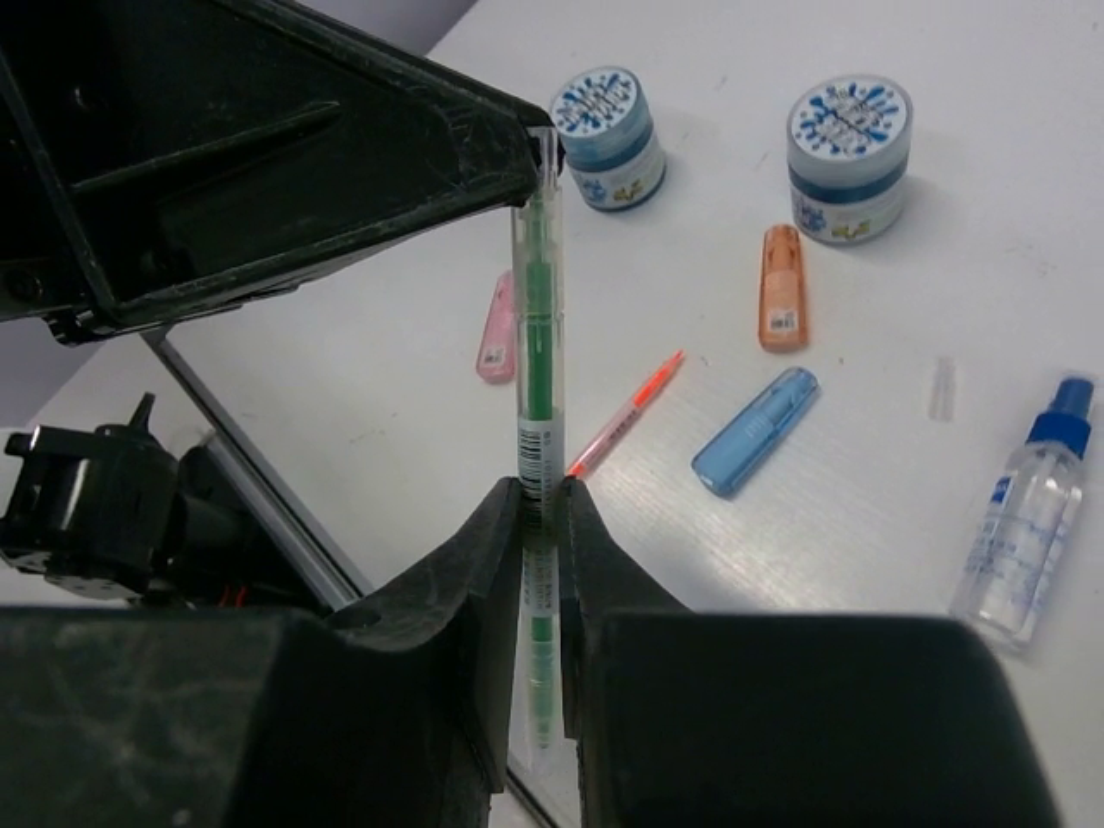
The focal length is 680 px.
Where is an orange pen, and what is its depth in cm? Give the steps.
Location: (784, 311)
Endpoints: (761, 288), (804, 288)
Size in pixels = 804 - 761 = 43 px
Real size: about 2.4 cm
Depth = focal length * real size / size in pixels = 680 * 2.4 / 43 = 38.0 cm
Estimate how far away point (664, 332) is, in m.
0.426
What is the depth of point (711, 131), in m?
0.480
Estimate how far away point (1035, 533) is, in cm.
28.8
